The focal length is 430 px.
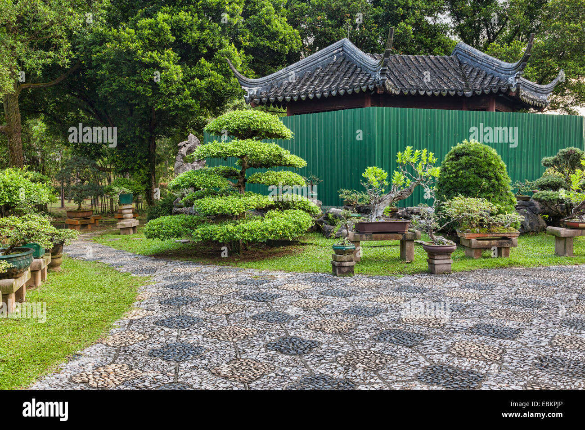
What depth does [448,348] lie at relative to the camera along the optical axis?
3691 mm

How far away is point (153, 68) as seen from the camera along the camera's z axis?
14453mm

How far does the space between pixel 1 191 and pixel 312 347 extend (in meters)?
4.68

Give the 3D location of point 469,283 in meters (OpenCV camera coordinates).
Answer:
(2.48, 0.95, 6.05)

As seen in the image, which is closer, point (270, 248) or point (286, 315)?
point (286, 315)

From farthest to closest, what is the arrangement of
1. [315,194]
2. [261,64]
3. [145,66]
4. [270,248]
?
[261,64], [145,66], [315,194], [270,248]

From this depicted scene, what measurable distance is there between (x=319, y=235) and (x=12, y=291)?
267 inches

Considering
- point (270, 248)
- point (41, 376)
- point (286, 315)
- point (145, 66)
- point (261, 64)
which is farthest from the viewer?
point (261, 64)

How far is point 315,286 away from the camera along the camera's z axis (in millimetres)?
5977

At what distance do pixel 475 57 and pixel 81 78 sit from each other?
45.0ft

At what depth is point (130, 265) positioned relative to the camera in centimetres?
778

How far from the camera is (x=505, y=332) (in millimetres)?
4082

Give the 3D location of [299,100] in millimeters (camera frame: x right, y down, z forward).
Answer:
(203, -3319, 12578)

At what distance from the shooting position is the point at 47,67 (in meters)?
15.2

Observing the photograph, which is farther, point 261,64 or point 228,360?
point 261,64

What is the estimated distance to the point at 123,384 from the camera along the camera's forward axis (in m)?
3.06

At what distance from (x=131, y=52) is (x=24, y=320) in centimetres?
1200

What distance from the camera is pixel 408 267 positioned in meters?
7.05

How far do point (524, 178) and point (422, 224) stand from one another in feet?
14.2

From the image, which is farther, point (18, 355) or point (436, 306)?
point (436, 306)

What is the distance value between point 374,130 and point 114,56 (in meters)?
9.33

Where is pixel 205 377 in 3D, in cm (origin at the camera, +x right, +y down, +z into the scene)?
(-63, 119, 316)
